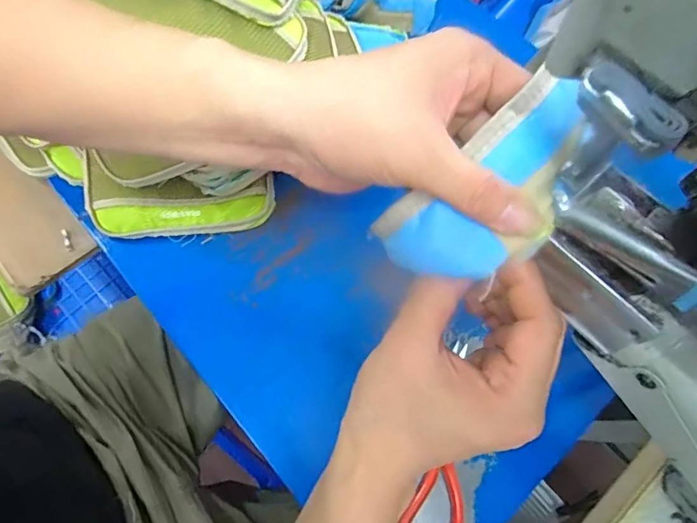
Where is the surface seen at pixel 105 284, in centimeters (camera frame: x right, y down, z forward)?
(-43.5, 4.0, 83.7)

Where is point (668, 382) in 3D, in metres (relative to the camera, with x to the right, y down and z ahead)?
(0.149, 0.056, 0.218)

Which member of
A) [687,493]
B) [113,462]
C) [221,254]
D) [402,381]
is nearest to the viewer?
[402,381]

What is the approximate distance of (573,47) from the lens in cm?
14.9

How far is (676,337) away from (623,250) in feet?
0.165

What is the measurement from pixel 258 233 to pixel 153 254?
0.113 m

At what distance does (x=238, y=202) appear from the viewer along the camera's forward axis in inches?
19.70

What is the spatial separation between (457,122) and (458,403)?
0.136 metres

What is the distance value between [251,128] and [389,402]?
14.6 cm

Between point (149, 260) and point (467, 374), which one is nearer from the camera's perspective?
point (467, 374)

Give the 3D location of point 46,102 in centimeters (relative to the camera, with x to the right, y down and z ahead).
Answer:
(-14.4, -7.6, 22.4)

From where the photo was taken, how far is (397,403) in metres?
0.228

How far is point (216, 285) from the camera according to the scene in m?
0.488

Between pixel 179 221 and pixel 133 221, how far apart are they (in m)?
0.045

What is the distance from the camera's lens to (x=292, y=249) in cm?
47.7

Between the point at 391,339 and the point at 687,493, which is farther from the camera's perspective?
the point at 687,493

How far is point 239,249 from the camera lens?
49.0 cm

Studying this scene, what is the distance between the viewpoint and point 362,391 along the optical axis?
0.792ft

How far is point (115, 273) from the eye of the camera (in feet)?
2.749

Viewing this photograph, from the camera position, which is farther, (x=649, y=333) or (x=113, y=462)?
(x=113, y=462)

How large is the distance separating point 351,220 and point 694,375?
1.040 feet

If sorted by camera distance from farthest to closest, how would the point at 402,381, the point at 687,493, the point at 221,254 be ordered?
the point at 221,254 → the point at 687,493 → the point at 402,381

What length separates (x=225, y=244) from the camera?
0.494m
